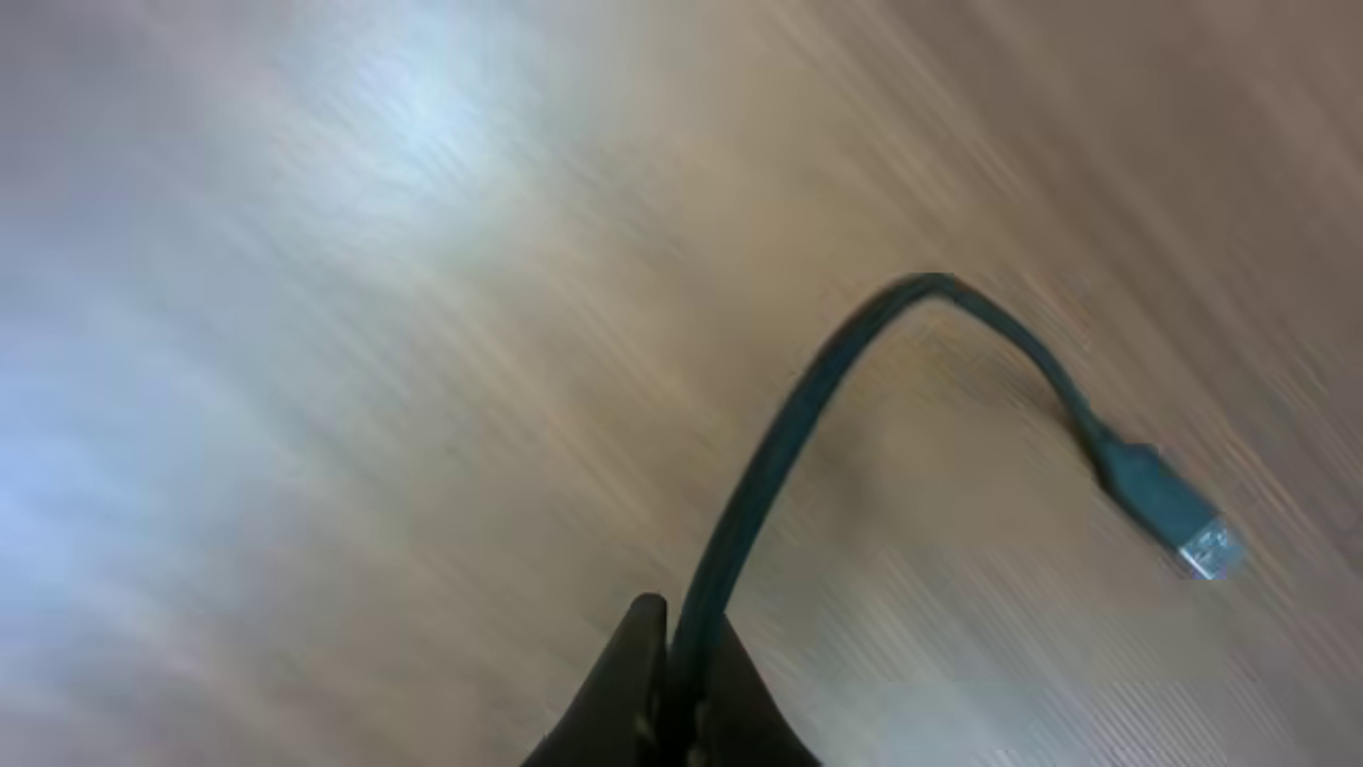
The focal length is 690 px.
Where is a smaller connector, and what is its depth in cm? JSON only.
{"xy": [1146, 488], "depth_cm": 17.5}
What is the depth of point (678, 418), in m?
0.16
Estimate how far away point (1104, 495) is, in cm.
17.6
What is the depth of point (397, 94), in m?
0.14
